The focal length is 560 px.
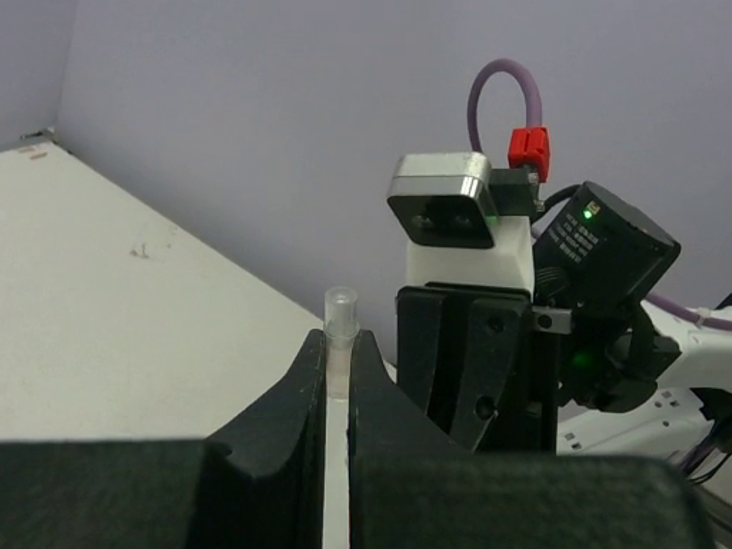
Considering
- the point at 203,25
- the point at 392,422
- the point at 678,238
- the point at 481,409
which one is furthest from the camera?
the point at 203,25

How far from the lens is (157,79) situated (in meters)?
0.800

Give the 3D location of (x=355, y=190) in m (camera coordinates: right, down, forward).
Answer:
(-0.015, -0.114, 0.762)

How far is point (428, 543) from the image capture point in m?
0.036

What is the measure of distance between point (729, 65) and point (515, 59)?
219mm

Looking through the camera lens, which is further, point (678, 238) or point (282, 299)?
point (282, 299)

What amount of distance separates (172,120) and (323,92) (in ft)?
0.811

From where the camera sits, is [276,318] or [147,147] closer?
[276,318]

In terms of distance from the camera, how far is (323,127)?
744 mm

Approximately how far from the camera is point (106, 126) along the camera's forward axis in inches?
33.85

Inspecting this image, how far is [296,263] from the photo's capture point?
0.834m

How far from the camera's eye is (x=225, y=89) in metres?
0.770

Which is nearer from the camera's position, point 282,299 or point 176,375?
point 176,375

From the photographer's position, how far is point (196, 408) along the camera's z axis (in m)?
0.585

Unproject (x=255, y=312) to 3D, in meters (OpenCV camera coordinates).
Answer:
(-0.148, 0.051, 0.745)

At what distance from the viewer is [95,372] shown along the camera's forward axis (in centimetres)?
56.4

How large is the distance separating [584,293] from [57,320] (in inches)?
21.16

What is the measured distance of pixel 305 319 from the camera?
2.564 feet

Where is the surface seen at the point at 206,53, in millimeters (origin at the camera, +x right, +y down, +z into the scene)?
(-218, -302, 761)

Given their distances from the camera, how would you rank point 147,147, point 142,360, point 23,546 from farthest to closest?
1. point 147,147
2. point 142,360
3. point 23,546

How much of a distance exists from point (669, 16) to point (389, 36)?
30.5 cm

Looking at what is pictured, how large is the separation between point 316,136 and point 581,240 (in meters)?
0.528

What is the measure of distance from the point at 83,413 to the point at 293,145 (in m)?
0.428
